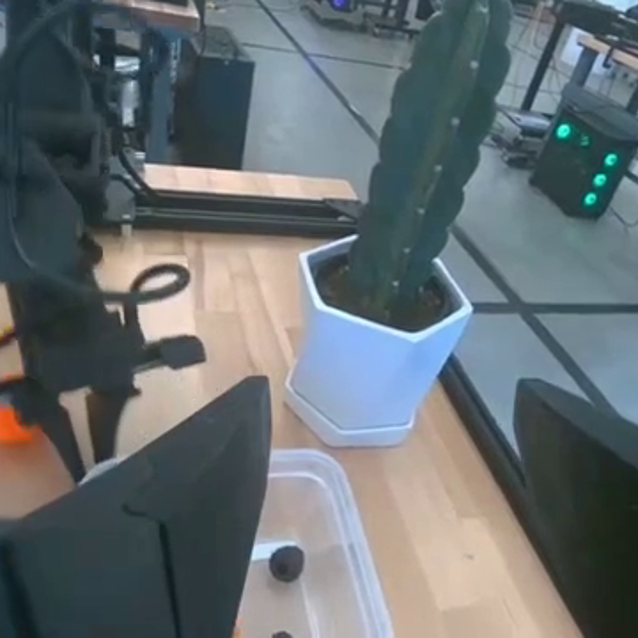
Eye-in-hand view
In the direction the gripper is pointing, how far off is the tupperware at [296, 534] in mm? Return JSON.
Answer: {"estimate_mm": 234}
Horizontal and vertical move so the jaws point at the tupperware at [296, 534] in mm? Return JSON. Use signs: + is left and up.
Answer: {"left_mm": 32, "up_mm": -234}
